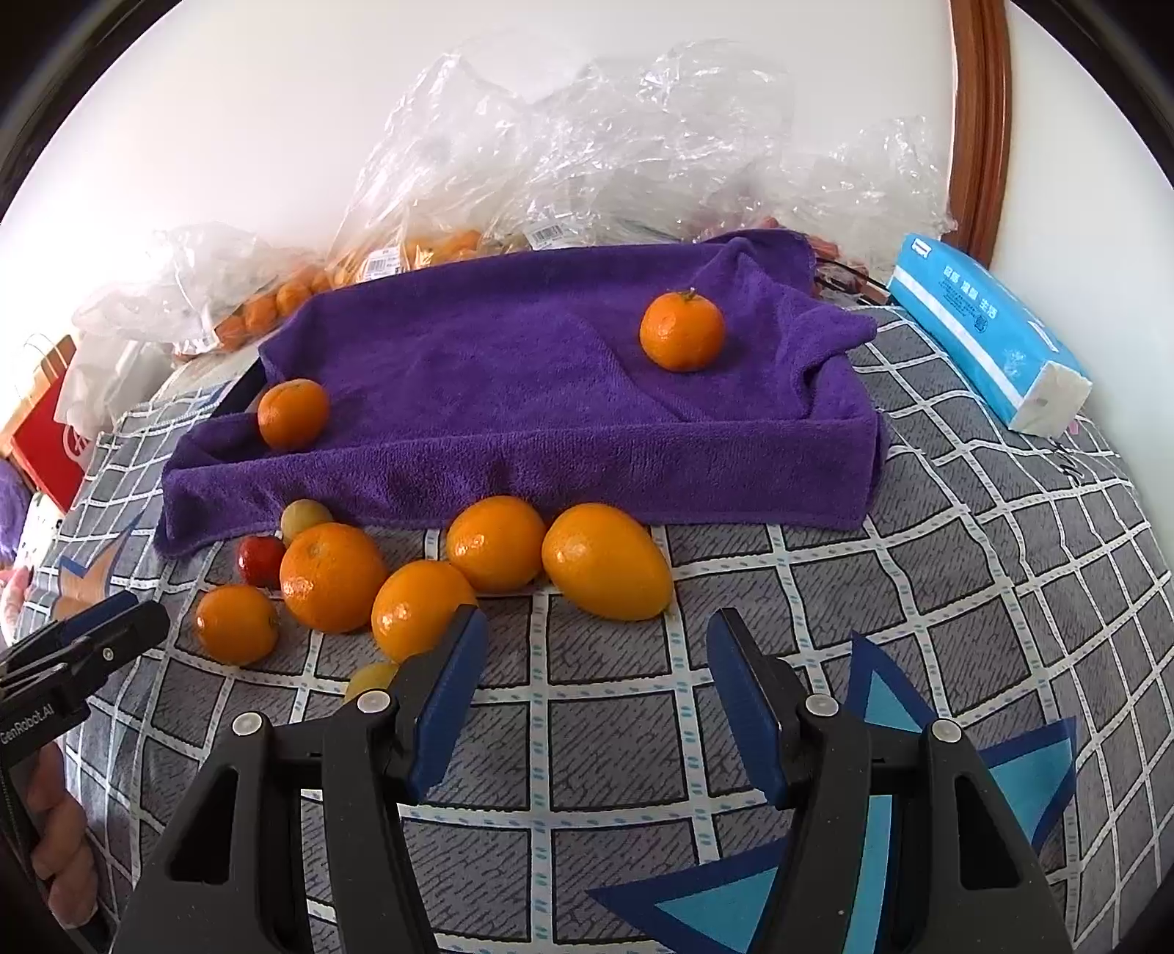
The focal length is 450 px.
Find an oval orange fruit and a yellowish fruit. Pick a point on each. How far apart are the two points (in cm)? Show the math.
Oval orange fruit: pixel (332, 568), depth ≈ 12.7 cm
Yellowish fruit: pixel (601, 558), depth ≈ 12.6 cm
Difference across the image ≈ 8.6 cm
Depth difference = 12.7 - 12.6 = 0.1 cm
Straight-line distance = sqrt(difference across the image^2 + depth difference^2) = sqrt(8.6^2 + 0.1^2) = 8.6 cm
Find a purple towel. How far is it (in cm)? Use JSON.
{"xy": [470, 382], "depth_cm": 22.6}
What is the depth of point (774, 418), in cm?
19.0
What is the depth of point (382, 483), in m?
0.151
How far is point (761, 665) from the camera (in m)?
0.085
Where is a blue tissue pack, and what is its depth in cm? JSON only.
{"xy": [927, 282], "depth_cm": 22.1}
